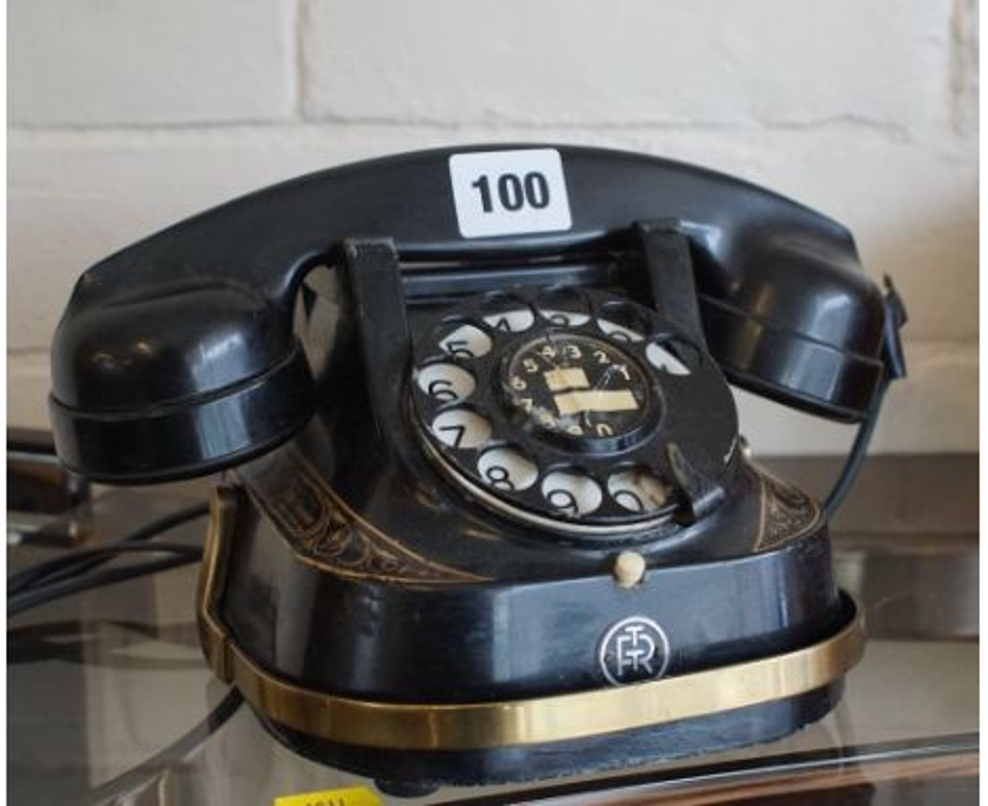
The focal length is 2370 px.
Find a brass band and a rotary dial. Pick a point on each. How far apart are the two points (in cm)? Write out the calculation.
Brass band: pixel (509, 712), depth ≈ 54.8 cm
Rotary dial: pixel (568, 408), depth ≈ 59.2 cm
Gap across the image ≈ 7.2 cm
Depth gap = 59.2 - 54.8 = 4.4 cm
Distance = sqrt(gap across the image^2 + depth gap^2) = sqrt(7.2^2 + 4.4^2) = 8.4 cm
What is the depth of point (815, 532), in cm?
58.7
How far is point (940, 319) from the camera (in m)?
0.824
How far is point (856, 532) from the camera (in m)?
0.766
